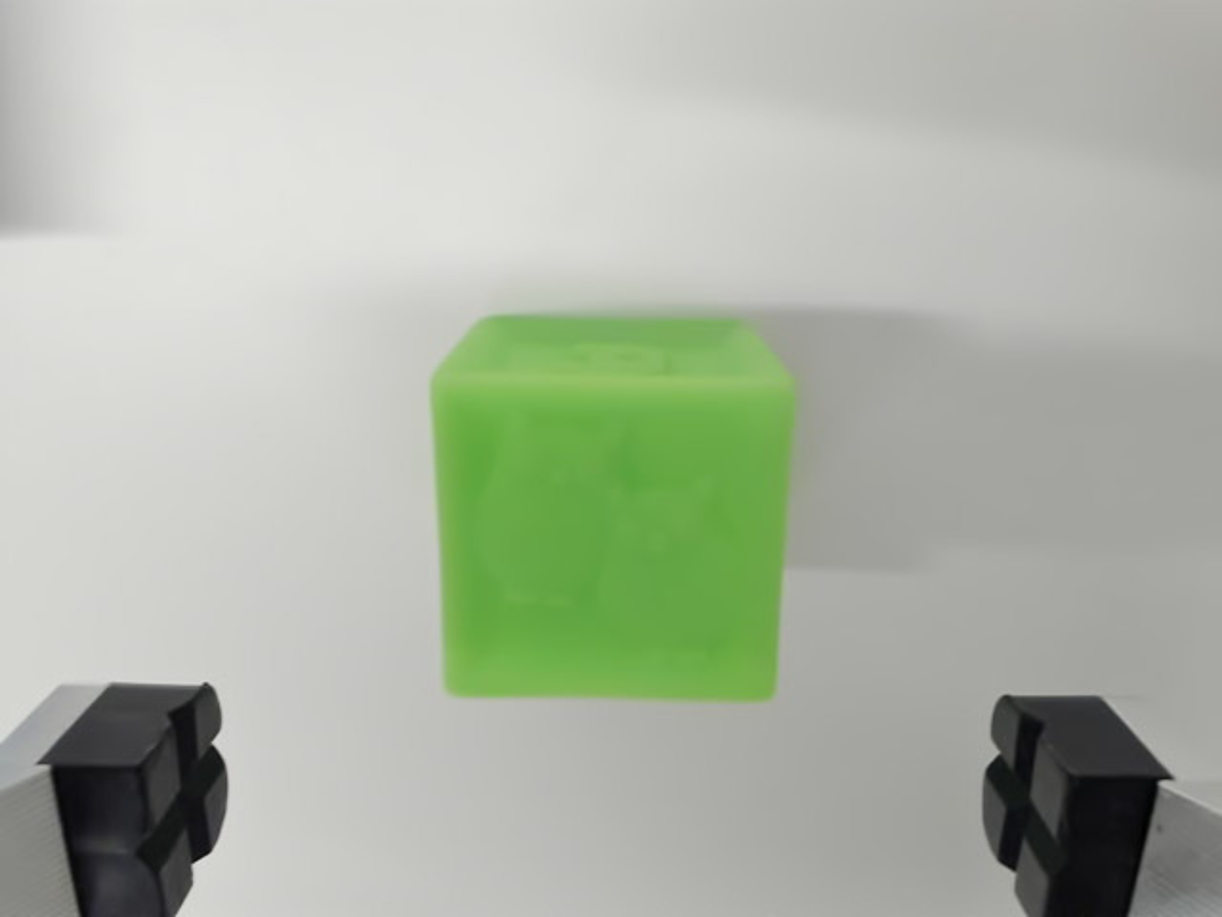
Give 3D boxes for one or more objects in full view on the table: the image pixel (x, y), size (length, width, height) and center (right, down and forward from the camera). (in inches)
green cube: [613, 491], [2.2, 2.1, 2.0], [0.0, 0.2, 6.8] in

